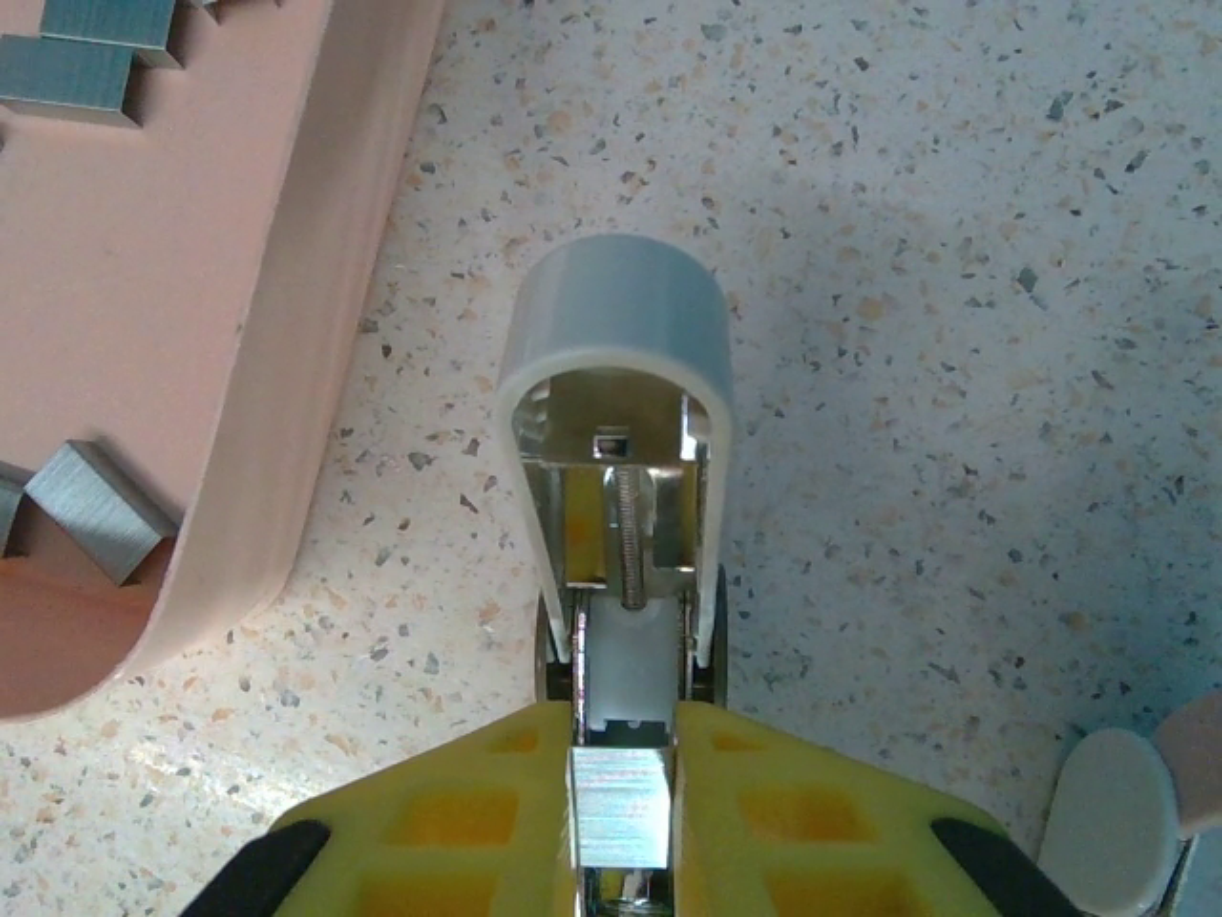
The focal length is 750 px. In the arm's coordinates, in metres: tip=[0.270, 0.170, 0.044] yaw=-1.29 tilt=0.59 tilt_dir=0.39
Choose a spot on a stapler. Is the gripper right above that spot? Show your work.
Stapler: at (625, 797)
Going straight down, the gripper lands at: (629, 725)
Error right in the image: about -0.001 m
Error up in the image: about -0.009 m
Image right, in the arm's axes = (cos(yaw), sin(yaw)) = (cos(-1.29), sin(-1.29)) = (0.277, -0.961)
Image up, in the arm's axes = (-sin(yaw), cos(yaw)) = (0.961, 0.277)
Move = error right * image right + error up * image up = -0.001 * (0.277, -0.961) + (-0.009) * (0.961, 0.277) = (-0.009, -0.002) m
Target = tip + move = (0.270, 0.170) + (-0.009, -0.002) = (0.261, 0.168) m
Length of the move = sqrt((-0.009)^2 + (-0.002)^2) = 0.009 m
Lined up (within 0.02 m)? 0.009 < 0.02, so yes
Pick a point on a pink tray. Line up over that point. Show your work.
Pink tray: at (188, 253)
Going straight down, the gripper lands at: (629, 725)
Error right in the image: about -0.084 m
Error up in the image: about 0.080 m
Image right, in the arm's axes = (cos(yaw), sin(yaw)) = (cos(-1.29), sin(-1.29)) = (0.277, -0.961)
Image up, in the arm's axes = (-sin(yaw), cos(yaw)) = (0.961, 0.277)
Move = error right * image right + error up * image up = -0.084 * (0.277, -0.961) + 0.080 * (0.961, 0.277) = (0.054, 0.103) m
Target = tip + move = (0.270, 0.170) + (0.054, 0.103) = (0.324, 0.273) m
Length of the move = sqrt(0.054^2 + 0.103^2) = 0.116 m
Lined up already (within 0.02 m)? 0.116 >= 0.02, so no
